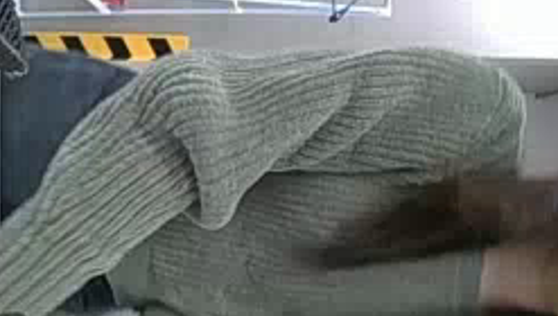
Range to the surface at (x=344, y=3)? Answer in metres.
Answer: 2.086 metres
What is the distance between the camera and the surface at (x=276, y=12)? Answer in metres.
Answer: 2.063 metres
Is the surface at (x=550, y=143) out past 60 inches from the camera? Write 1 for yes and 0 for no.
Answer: 1
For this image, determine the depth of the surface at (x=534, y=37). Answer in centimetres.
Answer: 212.5 centimetres
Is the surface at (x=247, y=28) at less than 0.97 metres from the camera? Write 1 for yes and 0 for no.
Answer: 0
